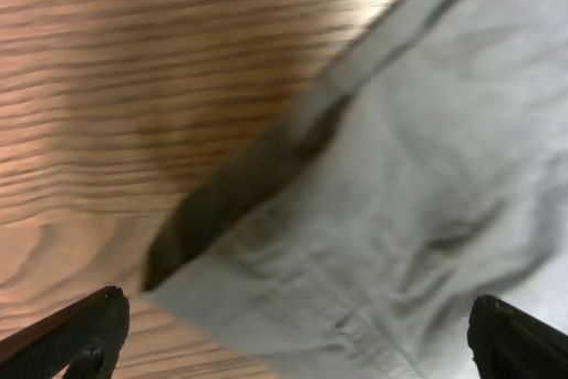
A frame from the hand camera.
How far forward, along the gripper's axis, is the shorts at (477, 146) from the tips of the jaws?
Projected onto the approach axis, the distance from the fingertips to the shorts at (477, 146) comes to 3.9 cm.
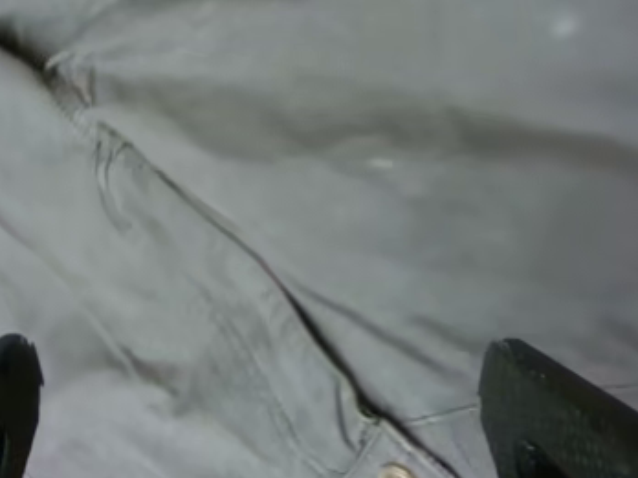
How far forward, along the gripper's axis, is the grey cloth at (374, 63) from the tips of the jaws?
Projected onto the approach axis, the distance from the fingertips to the grey cloth at (374, 63) comes to 14.0 cm.
